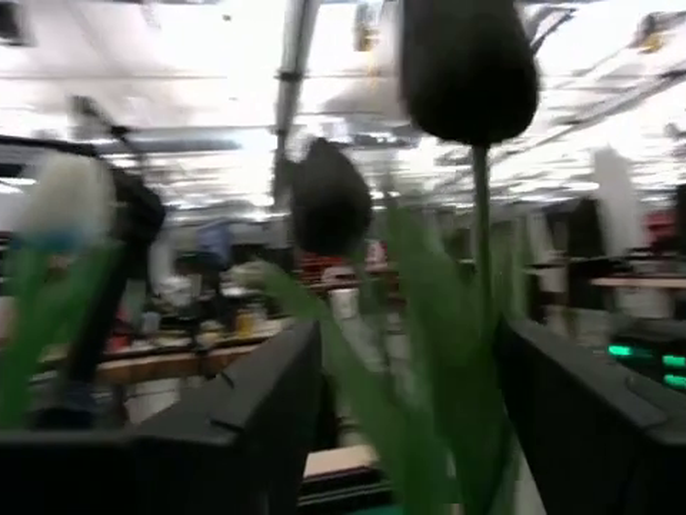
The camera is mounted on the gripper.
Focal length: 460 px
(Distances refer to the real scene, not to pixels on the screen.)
Can you estimate how far the spot at pixel (608,389) is from the spot at pixel (358,494)?
Answer: 529mm
the depth at the spot at pixel (632,338)?
Answer: 2932mm
closer one? the spot at pixel (608,389) / the spot at pixel (310,202)
Answer: The spot at pixel (608,389)
Taking 100mm as the threshold, is the spot at pixel (539,438) beyond it from the camera? Yes or no?
Answer: No
I'm trying to figure out if the spot at pixel (197,375) or the spot at pixel (19,76) is closer to the camera. Which?
Answer: The spot at pixel (197,375)
The spot at pixel (358,494) is how far from the camera?
Answer: 532mm
Find the real distance, not the image one, between the spot at pixel (197,375) and the spot at pixel (310,202).
Answer: 1699mm
